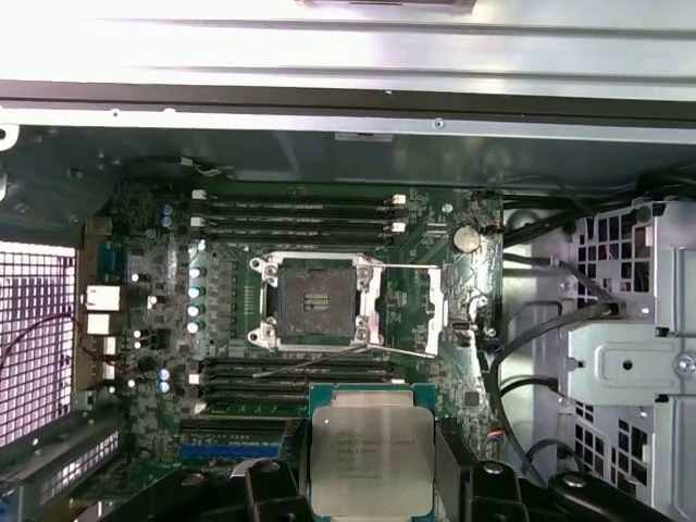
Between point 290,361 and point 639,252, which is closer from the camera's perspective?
point 639,252

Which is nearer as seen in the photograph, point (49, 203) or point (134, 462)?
point (49, 203)

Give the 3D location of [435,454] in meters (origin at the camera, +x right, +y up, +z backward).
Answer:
(0.031, -0.065, -0.148)

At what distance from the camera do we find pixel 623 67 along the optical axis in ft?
1.159

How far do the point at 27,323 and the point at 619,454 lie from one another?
0.380 metres

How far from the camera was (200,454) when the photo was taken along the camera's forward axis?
0.319 metres

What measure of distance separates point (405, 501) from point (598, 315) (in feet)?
0.614

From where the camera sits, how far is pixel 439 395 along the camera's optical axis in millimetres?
332

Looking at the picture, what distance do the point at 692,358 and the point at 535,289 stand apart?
0.116 m

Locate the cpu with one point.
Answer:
[371, 452]

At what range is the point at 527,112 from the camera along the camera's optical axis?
18.3cm

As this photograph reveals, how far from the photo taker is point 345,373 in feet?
1.074

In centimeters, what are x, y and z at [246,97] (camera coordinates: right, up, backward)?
(-4.3, 7.2, -18.2)

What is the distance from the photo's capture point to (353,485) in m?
0.149

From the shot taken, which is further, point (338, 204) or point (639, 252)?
point (338, 204)

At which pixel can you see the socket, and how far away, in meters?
(312,307), 0.328 meters

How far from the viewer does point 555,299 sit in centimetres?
34.8

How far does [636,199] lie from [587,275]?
69mm

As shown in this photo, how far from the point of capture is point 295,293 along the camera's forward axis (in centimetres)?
32.8
